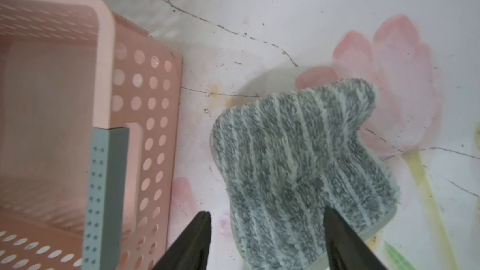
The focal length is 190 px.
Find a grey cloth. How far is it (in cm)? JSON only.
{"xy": [297, 163], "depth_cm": 11.8}
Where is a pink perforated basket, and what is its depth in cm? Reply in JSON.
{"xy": [81, 73], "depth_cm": 20.4}
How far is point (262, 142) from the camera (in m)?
0.126
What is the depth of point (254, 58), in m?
0.171
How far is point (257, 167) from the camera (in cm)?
12.4
